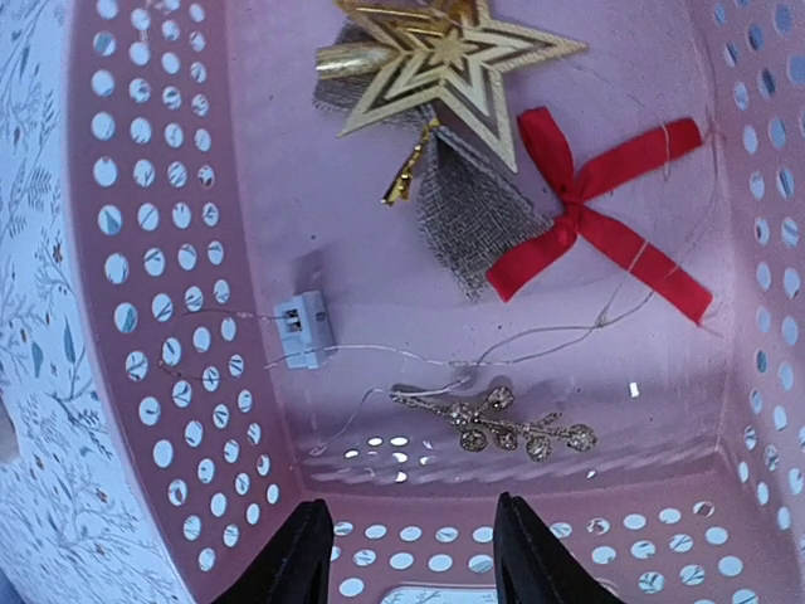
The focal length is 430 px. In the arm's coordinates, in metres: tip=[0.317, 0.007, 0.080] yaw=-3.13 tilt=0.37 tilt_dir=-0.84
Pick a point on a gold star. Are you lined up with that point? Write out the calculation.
Gold star: pixel (454, 57)
Where the gripper would land: (454, 402)
Gap right in the image ≈ 0.004 m
Gap up in the image ≈ 0.126 m
Image right, in the arm's axes = (cos(yaw), sin(yaw)) = (cos(-3.13), sin(-3.13)) = (-1.000, -0.012)
Image up, in the arm's axes = (-sin(yaw), cos(yaw)) = (0.012, -1.000)
Move = gap right · image right + gap up · image up = 0.004 · (-1.000, -0.012) + 0.126 · (0.012, -1.000) = (-0.002, -0.126) m
Goal = tip + move = (0.317, 0.007) + (-0.002, -0.126) = (0.315, -0.119) m
Distance to move = √((-0.002)² + (-0.126)²) = 0.126 m
Lined up (within 0.02 m)? 0.126 ≥ 0.02, so no
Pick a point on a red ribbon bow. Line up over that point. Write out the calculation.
Red ribbon bow: pixel (644, 154)
Where the gripper would land: (454, 402)
Gap right in the image ≈ 0.070 m
Gap up in the image ≈ 0.094 m
Image right, in the arm's axes = (cos(yaw), sin(yaw)) = (cos(-3.13), sin(-3.13)) = (-1.000, -0.012)
Image up, in the arm's axes = (-sin(yaw), cos(yaw)) = (0.012, -1.000)
Move = gap right · image right + gap up · image up = 0.070 · (-1.000, -0.012) + 0.094 · (0.012, -1.000) = (-0.069, -0.095) m
Goal = tip + move = (0.317, 0.007) + (-0.069, -0.095) = (0.248, -0.088) m
Distance to move = √((-0.069)² + (-0.095)²) = 0.117 m
Lined up before moving (within 0.02 m)? 0.117 ≥ 0.02, so no
